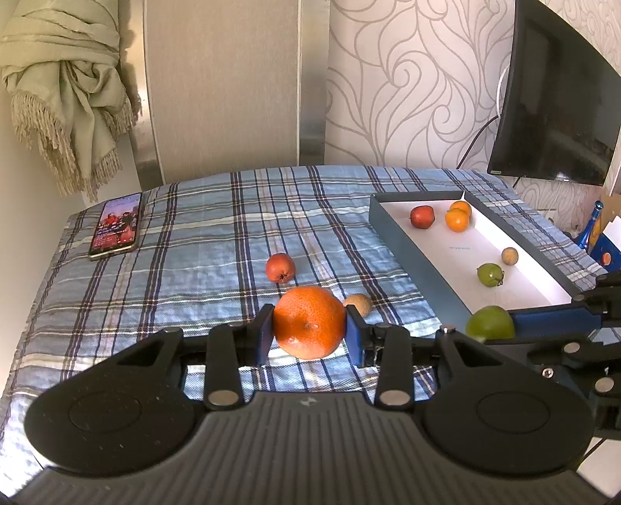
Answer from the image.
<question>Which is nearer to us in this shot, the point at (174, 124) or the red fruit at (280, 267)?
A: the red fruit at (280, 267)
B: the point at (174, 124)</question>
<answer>A</answer>
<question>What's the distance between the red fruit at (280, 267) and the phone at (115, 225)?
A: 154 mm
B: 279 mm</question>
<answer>B</answer>
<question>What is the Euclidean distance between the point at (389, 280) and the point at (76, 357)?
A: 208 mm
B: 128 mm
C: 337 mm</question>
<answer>C</answer>
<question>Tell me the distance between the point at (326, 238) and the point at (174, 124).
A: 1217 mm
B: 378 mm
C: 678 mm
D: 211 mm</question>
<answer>B</answer>
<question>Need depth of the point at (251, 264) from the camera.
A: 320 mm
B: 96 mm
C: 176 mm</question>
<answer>A</answer>
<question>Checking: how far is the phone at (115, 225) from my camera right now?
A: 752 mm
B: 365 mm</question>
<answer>B</answer>
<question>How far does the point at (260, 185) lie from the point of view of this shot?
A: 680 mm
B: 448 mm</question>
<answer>B</answer>
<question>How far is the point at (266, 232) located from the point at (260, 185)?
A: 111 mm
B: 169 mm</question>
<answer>A</answer>
